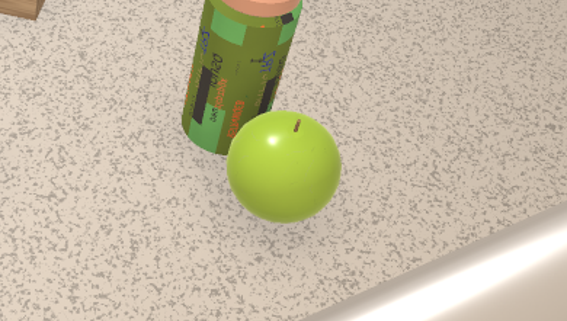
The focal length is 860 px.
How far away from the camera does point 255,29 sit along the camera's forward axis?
0.557 metres

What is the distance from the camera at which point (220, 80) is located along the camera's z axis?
594 mm

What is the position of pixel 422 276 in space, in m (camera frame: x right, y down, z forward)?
(0.036, 0.030, 0.236)

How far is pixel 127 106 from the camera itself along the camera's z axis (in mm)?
666

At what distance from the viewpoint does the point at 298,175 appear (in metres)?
0.573

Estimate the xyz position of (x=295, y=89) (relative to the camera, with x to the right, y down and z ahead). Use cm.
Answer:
(1.0, -5.9, 72.1)

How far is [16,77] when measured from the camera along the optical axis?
2.165 feet

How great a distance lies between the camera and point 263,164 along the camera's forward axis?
22.59 inches

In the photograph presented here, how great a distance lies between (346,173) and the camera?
0.671 meters

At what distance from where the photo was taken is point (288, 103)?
0.708m

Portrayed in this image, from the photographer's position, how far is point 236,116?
617 millimetres
